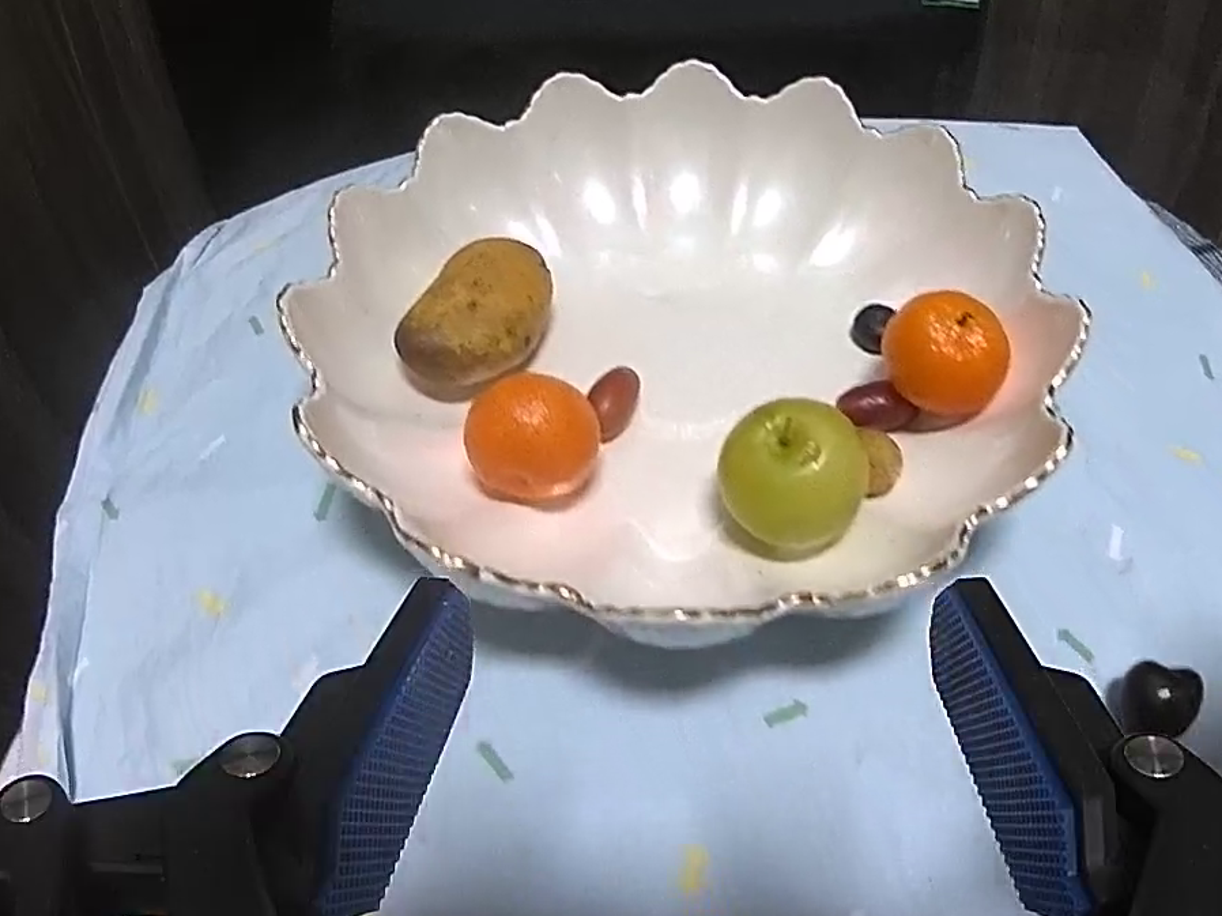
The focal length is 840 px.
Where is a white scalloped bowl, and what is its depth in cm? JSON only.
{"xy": [712, 187], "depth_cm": 38.8}
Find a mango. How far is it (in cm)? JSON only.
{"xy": [476, 319], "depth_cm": 30.2}
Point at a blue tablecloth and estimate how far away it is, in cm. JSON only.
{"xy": [576, 813], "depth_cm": 21.7}
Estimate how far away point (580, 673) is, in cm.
25.0
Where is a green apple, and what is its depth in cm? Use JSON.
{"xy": [794, 475], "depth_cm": 25.1}
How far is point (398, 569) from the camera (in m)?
0.271
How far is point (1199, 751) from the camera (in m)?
0.221
